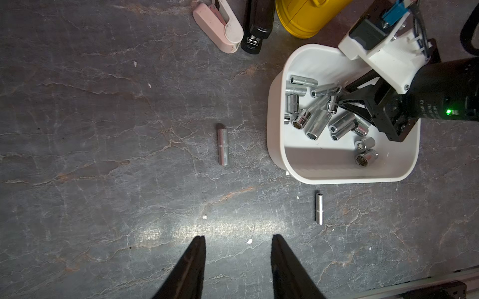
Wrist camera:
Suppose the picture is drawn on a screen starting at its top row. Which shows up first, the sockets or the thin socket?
the sockets

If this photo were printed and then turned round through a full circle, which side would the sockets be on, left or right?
right

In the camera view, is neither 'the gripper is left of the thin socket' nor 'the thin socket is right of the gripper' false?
yes

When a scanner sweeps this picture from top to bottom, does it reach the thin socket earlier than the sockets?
no

